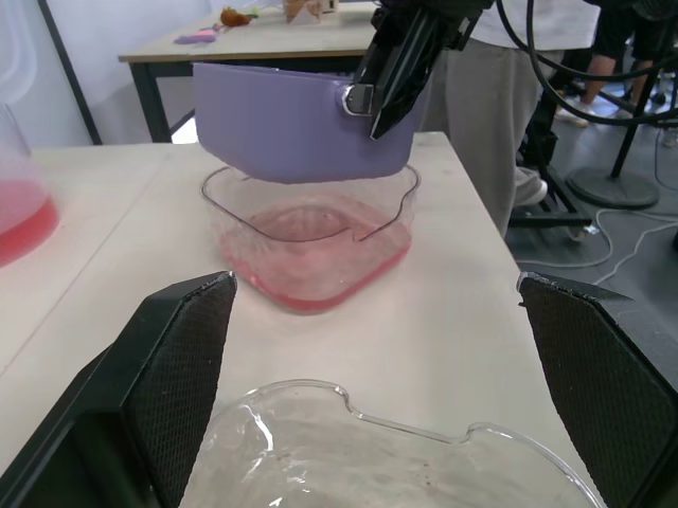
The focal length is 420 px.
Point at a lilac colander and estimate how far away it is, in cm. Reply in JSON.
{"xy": [297, 128], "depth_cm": 24.4}
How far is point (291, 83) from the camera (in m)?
0.233
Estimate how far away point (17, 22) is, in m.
0.381
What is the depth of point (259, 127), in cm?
24.8
